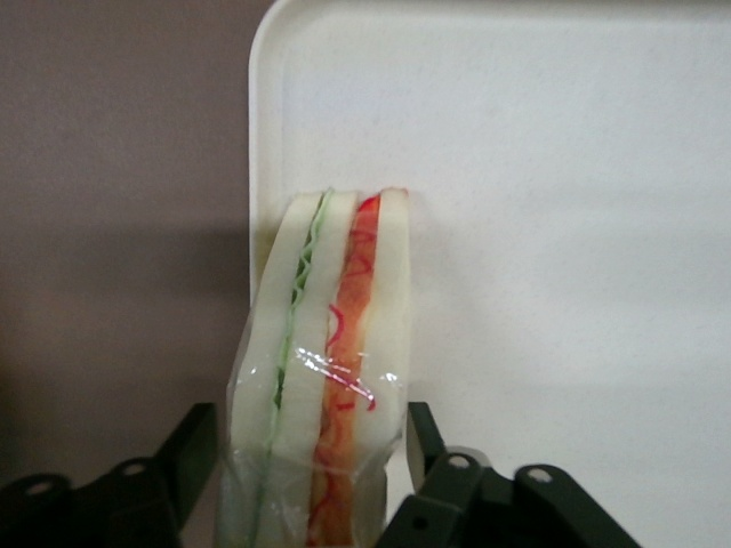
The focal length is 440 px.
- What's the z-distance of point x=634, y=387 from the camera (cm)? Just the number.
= 19.5
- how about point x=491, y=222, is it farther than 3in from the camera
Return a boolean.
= True
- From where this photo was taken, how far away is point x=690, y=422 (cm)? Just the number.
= 19.6
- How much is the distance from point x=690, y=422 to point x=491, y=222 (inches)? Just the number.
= 5.0
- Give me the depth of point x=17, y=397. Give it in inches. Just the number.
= 8.8
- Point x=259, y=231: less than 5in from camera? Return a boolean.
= False
